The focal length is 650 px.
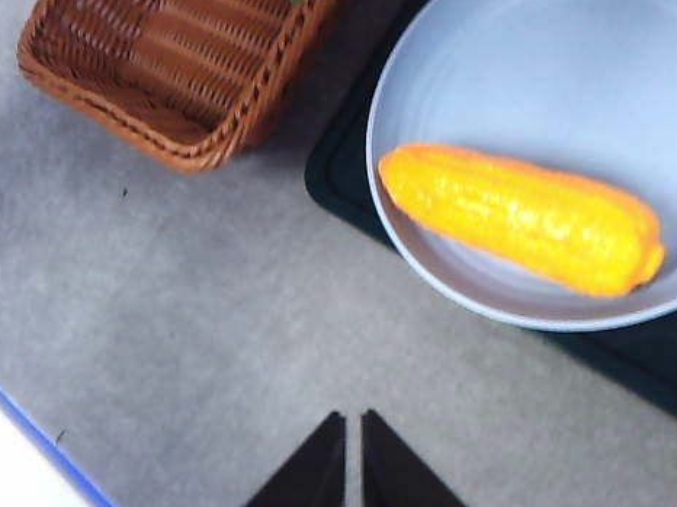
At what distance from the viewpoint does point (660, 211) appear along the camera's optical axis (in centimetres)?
30.5

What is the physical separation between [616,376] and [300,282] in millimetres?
171

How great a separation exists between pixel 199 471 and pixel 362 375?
107 mm

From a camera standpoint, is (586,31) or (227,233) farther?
(227,233)

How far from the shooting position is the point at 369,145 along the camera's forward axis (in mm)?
343

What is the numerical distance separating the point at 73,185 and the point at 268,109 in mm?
182

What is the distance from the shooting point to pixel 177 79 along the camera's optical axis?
1.437 feet

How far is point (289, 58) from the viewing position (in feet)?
1.13

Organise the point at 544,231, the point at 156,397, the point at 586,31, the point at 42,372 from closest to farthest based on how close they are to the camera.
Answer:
the point at 544,231 < the point at 586,31 < the point at 156,397 < the point at 42,372

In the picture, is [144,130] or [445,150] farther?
[144,130]

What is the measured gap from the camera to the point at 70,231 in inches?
17.67

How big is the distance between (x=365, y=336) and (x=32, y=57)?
27.2cm

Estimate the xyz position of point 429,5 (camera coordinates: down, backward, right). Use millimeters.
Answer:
(-132, -351, 48)

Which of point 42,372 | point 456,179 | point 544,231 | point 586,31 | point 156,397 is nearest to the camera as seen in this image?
point 544,231

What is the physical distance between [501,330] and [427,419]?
0.06 meters

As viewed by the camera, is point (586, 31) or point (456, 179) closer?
point (456, 179)

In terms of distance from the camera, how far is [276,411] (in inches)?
13.85

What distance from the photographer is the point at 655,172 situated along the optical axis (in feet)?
1.02

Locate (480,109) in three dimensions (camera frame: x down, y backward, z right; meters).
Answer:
(-0.078, -0.354, 0.076)

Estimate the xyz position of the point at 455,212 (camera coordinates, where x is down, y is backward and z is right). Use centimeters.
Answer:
(-1.9, -30.5, 5.5)

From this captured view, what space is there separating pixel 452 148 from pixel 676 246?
4.40 inches

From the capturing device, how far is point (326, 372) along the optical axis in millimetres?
348

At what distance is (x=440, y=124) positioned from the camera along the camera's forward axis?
1.177 feet
